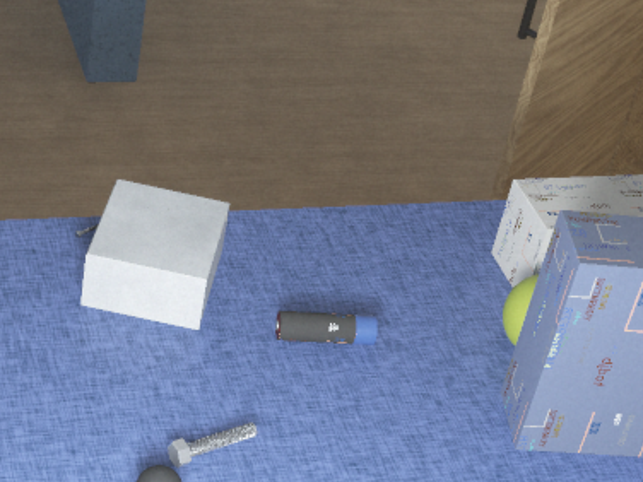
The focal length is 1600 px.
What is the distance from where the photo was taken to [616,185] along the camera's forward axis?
124.1 centimetres

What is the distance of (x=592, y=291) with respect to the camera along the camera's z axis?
3.294 feet

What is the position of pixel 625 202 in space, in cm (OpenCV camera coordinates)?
(23.2, -2.9, 122.3)

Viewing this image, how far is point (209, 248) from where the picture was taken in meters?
1.130

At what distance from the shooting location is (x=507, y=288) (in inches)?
48.49

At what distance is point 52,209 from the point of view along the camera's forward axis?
93.92 inches

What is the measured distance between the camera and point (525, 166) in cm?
194.0

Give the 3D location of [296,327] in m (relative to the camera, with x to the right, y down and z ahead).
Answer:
(-0.017, 0.061, 1.123)

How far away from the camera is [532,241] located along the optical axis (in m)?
1.197

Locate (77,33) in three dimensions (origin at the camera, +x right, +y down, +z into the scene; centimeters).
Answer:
(-41.0, -34.9, 272.3)

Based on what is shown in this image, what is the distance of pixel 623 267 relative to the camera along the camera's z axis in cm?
99.5

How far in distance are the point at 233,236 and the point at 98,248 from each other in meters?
0.145

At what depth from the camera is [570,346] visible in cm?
103.1
